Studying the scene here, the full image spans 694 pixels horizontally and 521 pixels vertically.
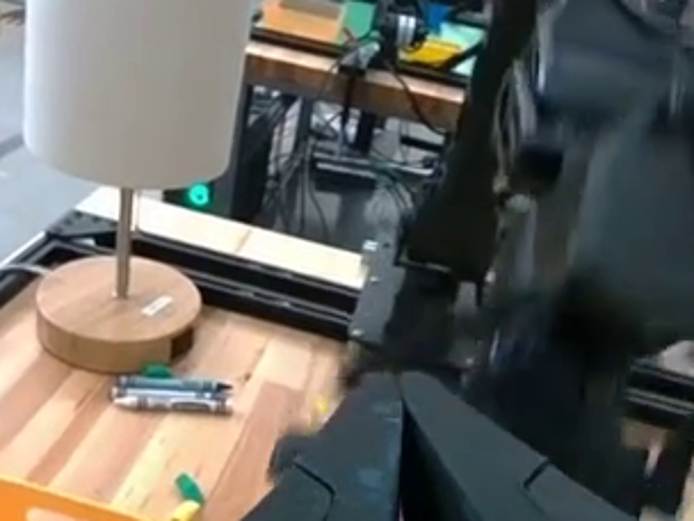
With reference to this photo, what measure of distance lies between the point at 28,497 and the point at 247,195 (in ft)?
6.350

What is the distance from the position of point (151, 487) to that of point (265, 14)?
1580mm

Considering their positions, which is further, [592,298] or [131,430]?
[131,430]

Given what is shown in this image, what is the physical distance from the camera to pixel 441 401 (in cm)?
9.4

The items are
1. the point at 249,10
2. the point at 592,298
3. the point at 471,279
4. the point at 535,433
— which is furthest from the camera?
the point at 471,279

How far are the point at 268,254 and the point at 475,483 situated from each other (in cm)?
75.0

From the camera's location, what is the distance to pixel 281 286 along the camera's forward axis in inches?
29.70

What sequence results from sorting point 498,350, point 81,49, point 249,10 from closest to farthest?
point 498,350, point 81,49, point 249,10

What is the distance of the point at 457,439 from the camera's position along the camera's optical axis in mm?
82

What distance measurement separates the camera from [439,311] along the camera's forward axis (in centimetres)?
69.2

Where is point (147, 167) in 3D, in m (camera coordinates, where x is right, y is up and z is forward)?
(-0.143, 0.066, 0.527)

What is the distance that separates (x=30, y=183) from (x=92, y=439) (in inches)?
99.00

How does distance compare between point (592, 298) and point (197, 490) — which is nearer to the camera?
point (592, 298)

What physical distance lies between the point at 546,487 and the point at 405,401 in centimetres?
2.7

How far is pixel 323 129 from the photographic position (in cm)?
281.5

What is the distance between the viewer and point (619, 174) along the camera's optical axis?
21.7cm

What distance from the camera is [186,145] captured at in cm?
53.6

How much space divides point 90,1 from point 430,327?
1.297 feet

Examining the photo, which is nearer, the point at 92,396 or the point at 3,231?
the point at 92,396

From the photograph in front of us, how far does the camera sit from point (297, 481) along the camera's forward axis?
72mm

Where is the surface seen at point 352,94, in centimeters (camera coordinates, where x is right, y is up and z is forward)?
(1.2, 37.0, 167.2)

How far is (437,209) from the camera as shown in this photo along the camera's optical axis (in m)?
0.627

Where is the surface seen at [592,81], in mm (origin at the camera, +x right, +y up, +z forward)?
(101, 74, 309)
